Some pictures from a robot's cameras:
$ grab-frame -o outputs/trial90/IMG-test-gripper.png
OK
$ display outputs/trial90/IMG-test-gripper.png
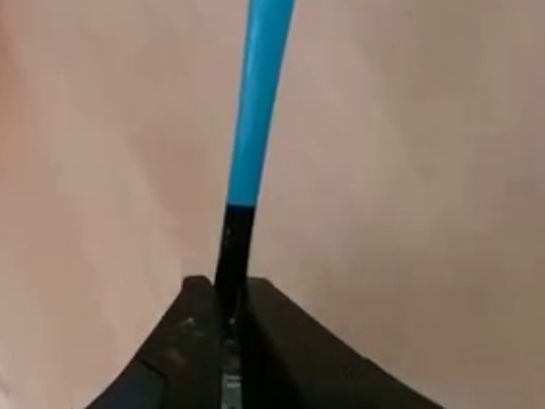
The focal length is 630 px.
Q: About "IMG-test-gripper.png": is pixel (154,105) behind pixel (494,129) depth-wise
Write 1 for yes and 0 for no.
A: 1
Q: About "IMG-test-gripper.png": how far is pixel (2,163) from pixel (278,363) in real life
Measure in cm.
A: 14.5 centimeters
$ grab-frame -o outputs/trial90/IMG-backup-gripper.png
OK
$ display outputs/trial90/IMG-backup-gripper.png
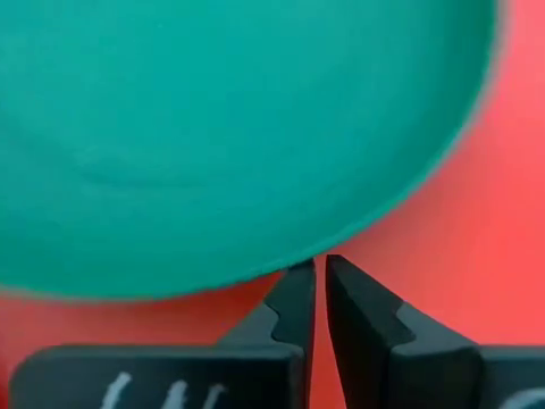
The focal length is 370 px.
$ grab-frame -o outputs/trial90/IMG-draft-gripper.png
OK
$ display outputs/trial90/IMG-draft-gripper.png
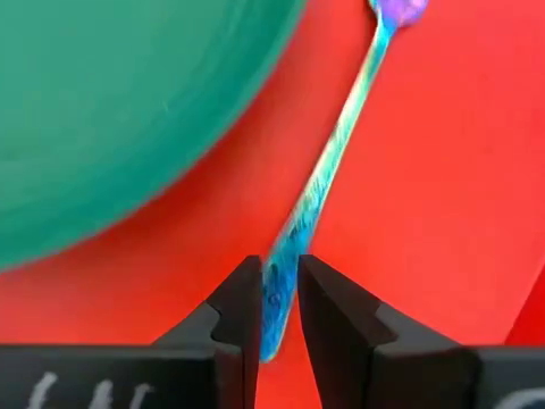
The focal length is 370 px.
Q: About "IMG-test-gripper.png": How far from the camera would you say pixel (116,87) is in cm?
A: 17.1 centimeters
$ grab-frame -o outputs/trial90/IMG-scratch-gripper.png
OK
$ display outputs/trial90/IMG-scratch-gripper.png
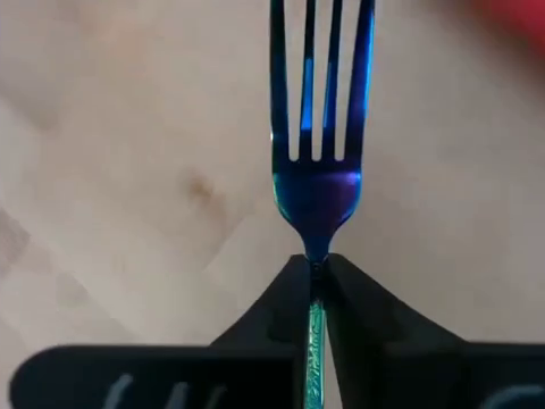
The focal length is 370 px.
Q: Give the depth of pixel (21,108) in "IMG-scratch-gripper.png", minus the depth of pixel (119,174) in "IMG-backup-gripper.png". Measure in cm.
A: 3.6 centimeters
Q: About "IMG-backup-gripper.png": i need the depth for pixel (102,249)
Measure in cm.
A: 11.7 centimeters
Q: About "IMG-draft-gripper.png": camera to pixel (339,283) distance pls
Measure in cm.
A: 8.5 centimeters
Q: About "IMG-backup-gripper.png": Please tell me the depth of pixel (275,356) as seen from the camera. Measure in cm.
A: 3.4 centimeters
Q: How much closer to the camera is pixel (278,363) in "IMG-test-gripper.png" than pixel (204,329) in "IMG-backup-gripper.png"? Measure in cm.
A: 5.3 centimeters
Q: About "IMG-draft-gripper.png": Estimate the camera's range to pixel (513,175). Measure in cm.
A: 15.3 centimeters
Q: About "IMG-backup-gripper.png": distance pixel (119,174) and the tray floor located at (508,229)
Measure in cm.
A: 15.6 centimeters
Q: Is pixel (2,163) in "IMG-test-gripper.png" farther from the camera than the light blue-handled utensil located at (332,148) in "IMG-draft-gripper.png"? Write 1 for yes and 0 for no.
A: 1
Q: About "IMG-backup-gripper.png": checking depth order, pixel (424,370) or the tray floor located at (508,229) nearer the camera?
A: pixel (424,370)
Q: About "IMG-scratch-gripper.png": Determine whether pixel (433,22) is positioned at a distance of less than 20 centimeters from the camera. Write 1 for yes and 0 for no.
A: 1
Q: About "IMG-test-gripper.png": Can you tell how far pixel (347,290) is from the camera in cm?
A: 14.6 centimeters
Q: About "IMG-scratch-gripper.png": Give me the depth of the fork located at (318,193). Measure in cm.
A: 10.1 centimeters
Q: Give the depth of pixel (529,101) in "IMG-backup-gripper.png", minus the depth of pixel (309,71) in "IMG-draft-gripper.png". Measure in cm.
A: 2.3 centimeters
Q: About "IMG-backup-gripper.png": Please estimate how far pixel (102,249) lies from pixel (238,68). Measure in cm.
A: 8.8 centimeters
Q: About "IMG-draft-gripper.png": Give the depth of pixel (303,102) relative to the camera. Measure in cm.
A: 14.6 centimeters
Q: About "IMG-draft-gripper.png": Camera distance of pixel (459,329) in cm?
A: 14.7 centimeters
